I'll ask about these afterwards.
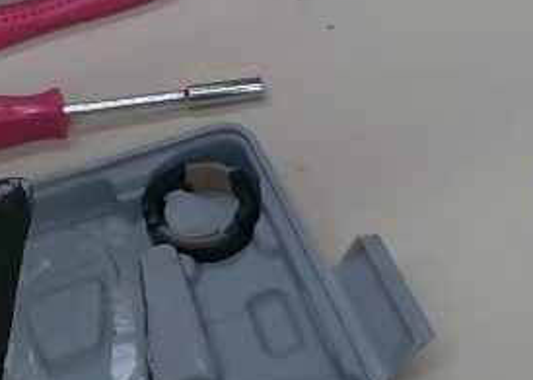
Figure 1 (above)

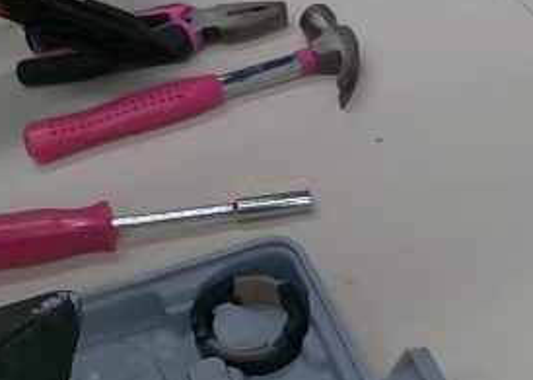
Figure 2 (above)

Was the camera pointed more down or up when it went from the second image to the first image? Down
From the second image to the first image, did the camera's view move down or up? Down
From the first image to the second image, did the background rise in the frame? No
